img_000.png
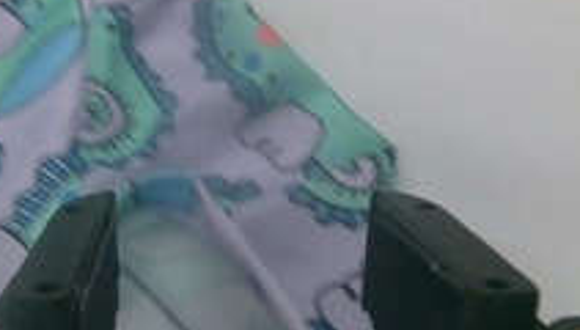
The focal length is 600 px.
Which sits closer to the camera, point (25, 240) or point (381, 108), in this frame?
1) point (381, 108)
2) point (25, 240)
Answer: 2
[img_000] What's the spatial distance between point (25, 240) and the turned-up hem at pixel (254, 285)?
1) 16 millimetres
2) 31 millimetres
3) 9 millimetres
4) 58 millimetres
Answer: 4
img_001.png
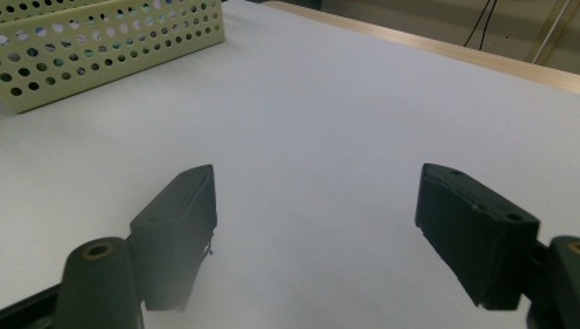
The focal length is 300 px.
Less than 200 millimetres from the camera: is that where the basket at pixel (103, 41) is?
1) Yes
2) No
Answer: 2
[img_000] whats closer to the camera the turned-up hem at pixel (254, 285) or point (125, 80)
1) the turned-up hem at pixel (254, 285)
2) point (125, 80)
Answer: 1
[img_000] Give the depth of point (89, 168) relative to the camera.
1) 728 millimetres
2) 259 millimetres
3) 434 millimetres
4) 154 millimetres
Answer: 4
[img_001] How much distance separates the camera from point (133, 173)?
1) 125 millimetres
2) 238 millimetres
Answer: 2
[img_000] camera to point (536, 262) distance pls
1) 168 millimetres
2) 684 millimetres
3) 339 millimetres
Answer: 1
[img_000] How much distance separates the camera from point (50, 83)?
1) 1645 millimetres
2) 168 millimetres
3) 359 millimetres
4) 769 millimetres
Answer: 2
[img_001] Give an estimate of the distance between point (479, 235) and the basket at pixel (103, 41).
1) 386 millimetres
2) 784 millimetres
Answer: 1
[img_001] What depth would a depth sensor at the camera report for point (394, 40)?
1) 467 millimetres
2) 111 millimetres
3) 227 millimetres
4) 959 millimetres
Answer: 1
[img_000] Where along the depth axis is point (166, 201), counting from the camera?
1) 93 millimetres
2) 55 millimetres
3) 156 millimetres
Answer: 3
